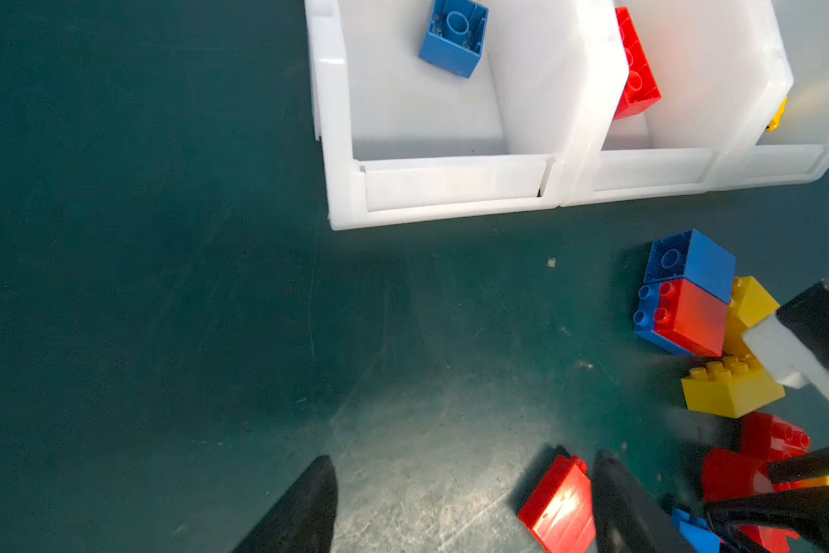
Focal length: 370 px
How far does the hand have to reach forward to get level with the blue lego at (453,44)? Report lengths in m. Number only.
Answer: 0.164
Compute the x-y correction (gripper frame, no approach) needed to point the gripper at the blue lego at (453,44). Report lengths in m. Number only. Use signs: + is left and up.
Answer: [0.003, 0.087]
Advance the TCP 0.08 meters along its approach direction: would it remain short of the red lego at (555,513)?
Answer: no
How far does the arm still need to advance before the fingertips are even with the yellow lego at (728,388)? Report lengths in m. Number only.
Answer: 0.095
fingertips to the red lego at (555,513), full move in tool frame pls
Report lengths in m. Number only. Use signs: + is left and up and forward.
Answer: [-0.048, -0.110, 0.048]
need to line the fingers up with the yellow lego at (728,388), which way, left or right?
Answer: right
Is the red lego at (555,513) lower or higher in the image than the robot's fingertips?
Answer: lower
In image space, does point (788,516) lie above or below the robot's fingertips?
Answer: below
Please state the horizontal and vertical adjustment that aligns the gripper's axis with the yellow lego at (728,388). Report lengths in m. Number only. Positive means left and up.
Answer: [-0.158, -0.082]
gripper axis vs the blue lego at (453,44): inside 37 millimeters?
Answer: no
